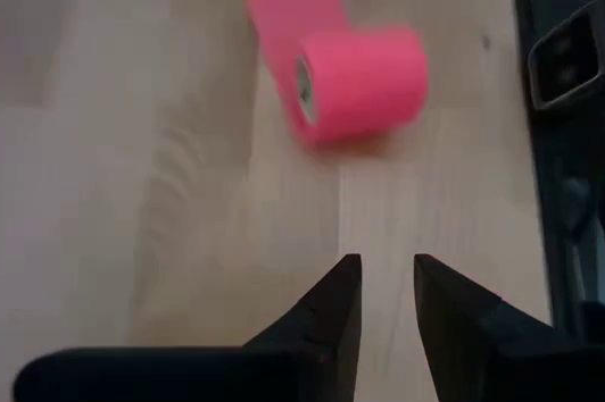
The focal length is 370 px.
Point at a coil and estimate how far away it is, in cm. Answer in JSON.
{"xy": [357, 83], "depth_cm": 15.5}
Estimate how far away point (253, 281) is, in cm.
16.4
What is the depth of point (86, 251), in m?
0.150
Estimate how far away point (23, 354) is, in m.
0.137
